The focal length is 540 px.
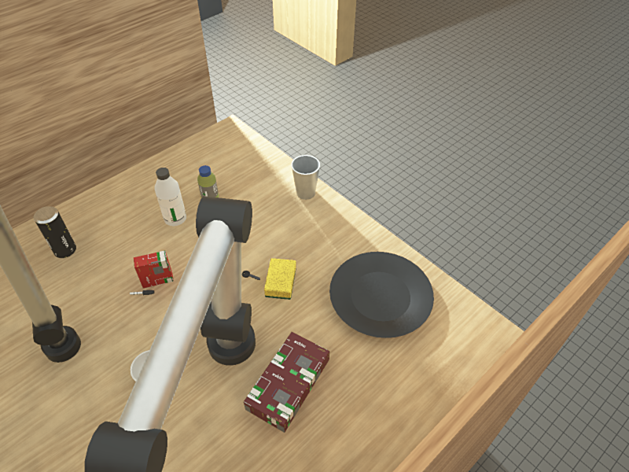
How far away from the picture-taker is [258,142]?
158.2 cm

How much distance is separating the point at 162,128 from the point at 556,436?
1.531 meters

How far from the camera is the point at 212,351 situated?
3.613 feet

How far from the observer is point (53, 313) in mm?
1049

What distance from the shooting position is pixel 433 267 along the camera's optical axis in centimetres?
128.7

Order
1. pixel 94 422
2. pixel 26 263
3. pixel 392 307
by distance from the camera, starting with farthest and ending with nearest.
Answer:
1. pixel 392 307
2. pixel 94 422
3. pixel 26 263

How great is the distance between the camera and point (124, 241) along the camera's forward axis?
1334 mm

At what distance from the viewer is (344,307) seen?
119.9cm

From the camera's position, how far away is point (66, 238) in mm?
1262

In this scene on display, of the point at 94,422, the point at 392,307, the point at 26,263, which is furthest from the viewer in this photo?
the point at 392,307

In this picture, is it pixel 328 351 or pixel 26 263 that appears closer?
pixel 26 263

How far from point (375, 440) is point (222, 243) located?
476 millimetres

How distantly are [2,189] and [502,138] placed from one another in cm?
207.8

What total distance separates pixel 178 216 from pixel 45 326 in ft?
1.389

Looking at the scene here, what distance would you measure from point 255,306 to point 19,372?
501 mm

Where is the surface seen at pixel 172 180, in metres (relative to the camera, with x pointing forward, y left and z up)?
(1.286, 0.340, 0.133)

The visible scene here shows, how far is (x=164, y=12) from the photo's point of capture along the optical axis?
144.3 cm

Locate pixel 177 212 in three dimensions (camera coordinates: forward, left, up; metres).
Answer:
(1.337, 0.342, 0.060)

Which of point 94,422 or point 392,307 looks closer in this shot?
point 94,422

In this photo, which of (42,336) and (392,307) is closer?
(42,336)

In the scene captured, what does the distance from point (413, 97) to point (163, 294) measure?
194.3 cm

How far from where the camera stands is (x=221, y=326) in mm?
1037

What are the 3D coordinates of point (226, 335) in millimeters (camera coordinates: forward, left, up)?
(1044, 171, -194)
